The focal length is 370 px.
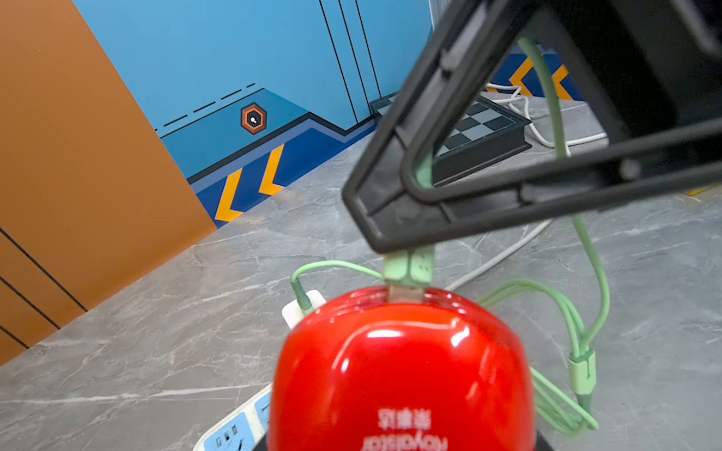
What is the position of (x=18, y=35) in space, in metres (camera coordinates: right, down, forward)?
(-0.371, -0.195, 0.455)

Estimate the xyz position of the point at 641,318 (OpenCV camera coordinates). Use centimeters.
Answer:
(23.0, 7.2, 27.3)

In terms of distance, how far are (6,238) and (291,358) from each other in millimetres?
593

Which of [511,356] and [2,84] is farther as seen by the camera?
[2,84]

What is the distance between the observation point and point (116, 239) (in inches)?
22.23

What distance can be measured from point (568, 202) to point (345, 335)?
0.04 m

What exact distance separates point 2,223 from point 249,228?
0.893ft

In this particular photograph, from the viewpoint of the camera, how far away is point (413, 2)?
0.74 metres

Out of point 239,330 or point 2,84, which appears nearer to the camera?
point 239,330

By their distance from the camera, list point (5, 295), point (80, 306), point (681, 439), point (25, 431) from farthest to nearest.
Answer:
point (80, 306)
point (5, 295)
point (25, 431)
point (681, 439)

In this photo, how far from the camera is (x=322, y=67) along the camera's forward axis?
2.207 feet

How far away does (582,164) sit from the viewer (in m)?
0.06

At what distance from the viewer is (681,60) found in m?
0.05

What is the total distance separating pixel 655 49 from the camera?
57 mm

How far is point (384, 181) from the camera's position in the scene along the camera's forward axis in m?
0.07

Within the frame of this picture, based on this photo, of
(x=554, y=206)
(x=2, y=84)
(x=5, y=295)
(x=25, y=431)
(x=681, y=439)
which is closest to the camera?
(x=554, y=206)

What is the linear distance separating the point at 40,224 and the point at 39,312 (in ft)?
0.38

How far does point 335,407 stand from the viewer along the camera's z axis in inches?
2.54

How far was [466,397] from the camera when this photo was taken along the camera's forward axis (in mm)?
63

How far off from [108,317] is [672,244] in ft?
2.15

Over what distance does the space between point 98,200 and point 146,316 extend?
0.17 m

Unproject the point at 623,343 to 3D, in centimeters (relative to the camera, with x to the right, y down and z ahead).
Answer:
(20.7, 8.8, 26.4)

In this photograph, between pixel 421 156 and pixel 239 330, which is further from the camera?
pixel 239 330
